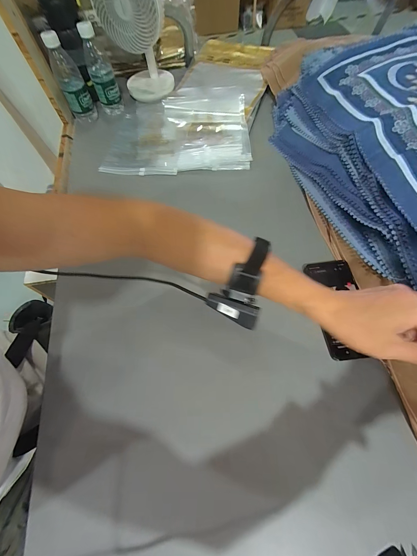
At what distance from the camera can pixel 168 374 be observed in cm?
37.4

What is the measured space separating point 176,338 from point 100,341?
132 mm

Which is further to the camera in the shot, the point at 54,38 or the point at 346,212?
the point at 54,38

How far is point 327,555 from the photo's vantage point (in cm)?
26.2

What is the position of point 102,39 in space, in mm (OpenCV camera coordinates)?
(-289, -650, 643)

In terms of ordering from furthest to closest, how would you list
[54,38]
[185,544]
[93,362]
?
[54,38], [93,362], [185,544]

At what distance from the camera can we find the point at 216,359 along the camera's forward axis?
1.234ft

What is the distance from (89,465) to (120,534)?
88 millimetres

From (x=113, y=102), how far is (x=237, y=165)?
0.39m

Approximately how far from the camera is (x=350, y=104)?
0.46m

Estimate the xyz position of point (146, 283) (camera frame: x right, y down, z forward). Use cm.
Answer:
(-10.9, 1.0, 41.9)

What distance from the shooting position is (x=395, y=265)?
362 millimetres

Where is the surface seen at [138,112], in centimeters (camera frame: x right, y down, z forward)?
(-19.3, -45.2, 64.6)

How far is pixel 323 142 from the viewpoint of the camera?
1.585ft

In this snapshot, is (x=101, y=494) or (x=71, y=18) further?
(x=71, y=18)

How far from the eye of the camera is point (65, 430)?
1.124 feet

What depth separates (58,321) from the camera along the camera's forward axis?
0.41 metres

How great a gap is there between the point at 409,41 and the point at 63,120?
0.82 metres

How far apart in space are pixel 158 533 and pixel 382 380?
359 mm

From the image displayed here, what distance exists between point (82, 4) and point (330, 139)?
0.66m

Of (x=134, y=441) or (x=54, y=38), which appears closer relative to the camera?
(x=134, y=441)

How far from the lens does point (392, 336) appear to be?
0.767ft

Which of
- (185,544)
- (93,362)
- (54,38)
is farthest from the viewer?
(54,38)
